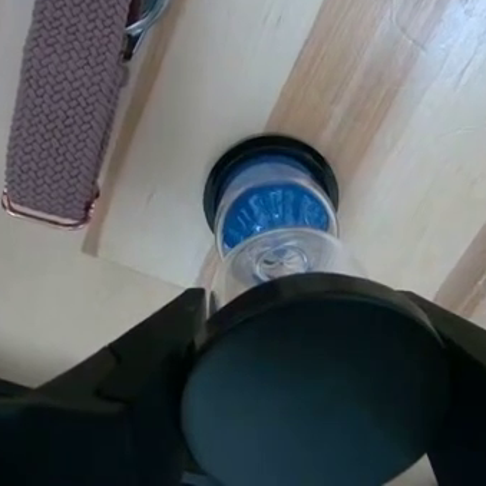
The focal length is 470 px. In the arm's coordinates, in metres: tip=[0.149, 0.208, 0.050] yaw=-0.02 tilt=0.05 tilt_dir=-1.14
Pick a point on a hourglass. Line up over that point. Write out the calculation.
Hourglass: at (277, 243)
Going straight down, the gripper lands at: (300, 309)
Gap right in the picture ~ -0.005 m
Gap up in the picture ~ 0.016 m
Picture right, in the arm's axes = (cos(yaw), sin(yaw)) = (cos(-0.02), sin(-0.02)) = (1.000, -0.020)
Picture up, in the arm's axes = (-sin(yaw), cos(yaw)) = (0.020, 1.000)
Move = gap right * picture right + gap up * picture up = -0.005 * (1.000, -0.020) + 0.016 * (0.020, 1.000) = (-0.005, 0.016) m
New position = tip + move = (0.149, 0.208) + (-0.005, 0.016) = (0.144, 0.224) m
Length of the move = sqrt((-0.005)**2 + 0.016**2) = 0.017 m
Already lined up (within 0.02 m)? 0.017 < 0.02, so yes
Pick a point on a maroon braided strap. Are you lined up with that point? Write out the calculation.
Maroon braided strap: at (69, 92)
Going straight down, the gripper lands at: (300, 309)
Gap right in the picture ~ -0.060 m
Gap up in the picture ~ 0.045 m
Picture right, in the arm's axes = (cos(yaw), sin(yaw)) = (cos(-0.02), sin(-0.02)) = (1.000, -0.020)
Picture up, in the arm's axes = (-sin(yaw), cos(yaw)) = (0.020, 1.000)
Move = gap right * picture right + gap up * picture up = -0.060 * (1.000, -0.020) + 0.045 * (0.020, 1.000) = (-0.059, 0.046) m
New position = tip + move = (0.149, 0.208) + (-0.059, 0.046) = (0.090, 0.254) m
Length of the move = sqrt((-0.059)**2 + 0.046**2) = 0.075 m
Lined up (within 0.02 m)? 0.075 >= 0.02, so no
